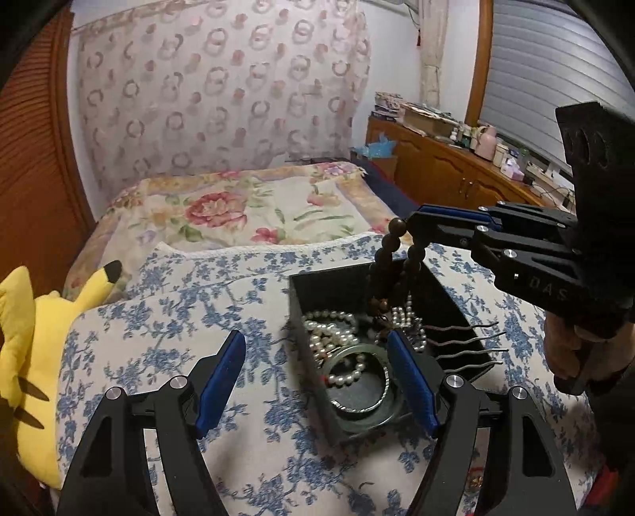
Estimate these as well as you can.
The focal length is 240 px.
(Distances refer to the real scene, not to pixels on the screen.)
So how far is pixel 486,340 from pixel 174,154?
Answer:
about 6.6 ft
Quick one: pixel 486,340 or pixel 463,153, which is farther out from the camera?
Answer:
pixel 463,153
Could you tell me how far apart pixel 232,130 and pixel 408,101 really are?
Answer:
about 5.2 ft
